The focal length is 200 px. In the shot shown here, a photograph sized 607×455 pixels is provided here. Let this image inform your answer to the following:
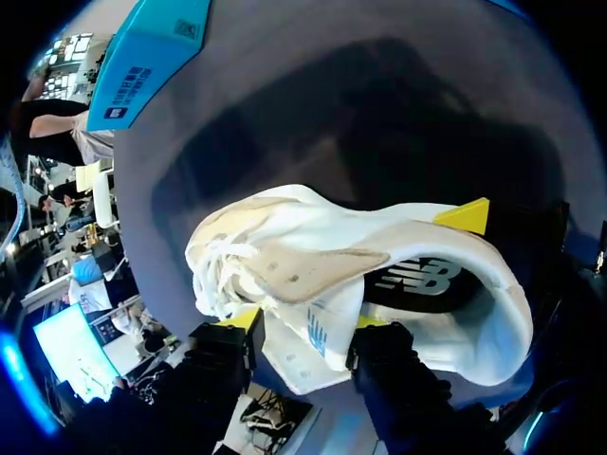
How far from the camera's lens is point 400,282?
4.89 inches

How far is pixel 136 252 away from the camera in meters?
0.46

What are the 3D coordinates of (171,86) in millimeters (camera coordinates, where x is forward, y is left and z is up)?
(226, 232, 258)

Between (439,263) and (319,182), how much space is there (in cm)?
11.8

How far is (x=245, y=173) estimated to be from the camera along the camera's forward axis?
204 mm

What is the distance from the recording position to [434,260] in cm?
10.7

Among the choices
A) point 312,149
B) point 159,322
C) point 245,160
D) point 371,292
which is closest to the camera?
point 371,292

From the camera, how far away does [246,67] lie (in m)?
0.17

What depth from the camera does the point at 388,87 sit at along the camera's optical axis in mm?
122

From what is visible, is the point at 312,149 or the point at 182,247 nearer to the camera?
the point at 312,149

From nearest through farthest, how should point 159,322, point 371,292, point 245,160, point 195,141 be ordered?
point 371,292 → point 245,160 → point 195,141 → point 159,322

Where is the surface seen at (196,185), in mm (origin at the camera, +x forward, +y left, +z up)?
(244, 145, 65)

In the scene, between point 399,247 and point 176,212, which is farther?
point 176,212

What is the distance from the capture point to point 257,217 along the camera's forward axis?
5.55 inches

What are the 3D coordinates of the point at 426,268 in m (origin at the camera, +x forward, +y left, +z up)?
(0.112, -0.082, -0.024)

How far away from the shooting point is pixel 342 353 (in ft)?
0.27

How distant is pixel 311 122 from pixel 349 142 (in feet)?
0.13

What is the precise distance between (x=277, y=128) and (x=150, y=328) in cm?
410.7

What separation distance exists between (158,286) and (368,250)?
55.5 centimetres

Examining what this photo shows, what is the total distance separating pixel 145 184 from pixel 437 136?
48.9cm

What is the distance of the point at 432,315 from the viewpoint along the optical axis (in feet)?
0.37

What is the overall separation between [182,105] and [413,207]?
0.33m

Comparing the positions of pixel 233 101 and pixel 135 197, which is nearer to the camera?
pixel 233 101
